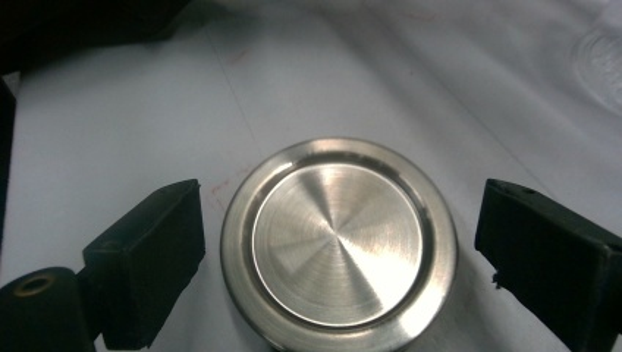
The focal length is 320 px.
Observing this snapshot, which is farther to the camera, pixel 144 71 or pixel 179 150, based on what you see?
pixel 144 71

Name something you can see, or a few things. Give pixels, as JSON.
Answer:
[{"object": "round brushed-metal lid", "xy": [338, 242]}]

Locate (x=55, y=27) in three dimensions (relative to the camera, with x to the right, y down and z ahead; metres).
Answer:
(-0.158, -0.092, 0.196)

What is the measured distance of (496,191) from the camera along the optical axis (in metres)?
0.084

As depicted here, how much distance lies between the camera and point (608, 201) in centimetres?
11.7

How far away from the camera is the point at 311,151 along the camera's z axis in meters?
0.123

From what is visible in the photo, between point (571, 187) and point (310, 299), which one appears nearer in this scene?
point (310, 299)

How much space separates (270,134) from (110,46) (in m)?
0.119

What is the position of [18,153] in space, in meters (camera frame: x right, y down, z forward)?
(-0.136, -0.010, 0.147)

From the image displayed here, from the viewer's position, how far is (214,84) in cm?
16.2

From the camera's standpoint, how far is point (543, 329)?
98mm

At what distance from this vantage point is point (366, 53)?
167mm

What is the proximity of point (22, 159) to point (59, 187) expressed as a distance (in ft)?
0.092

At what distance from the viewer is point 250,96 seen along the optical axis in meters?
0.157

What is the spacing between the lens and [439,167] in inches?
5.09

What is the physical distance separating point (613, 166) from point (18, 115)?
0.885ft

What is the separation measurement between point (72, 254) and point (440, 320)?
13.5 centimetres
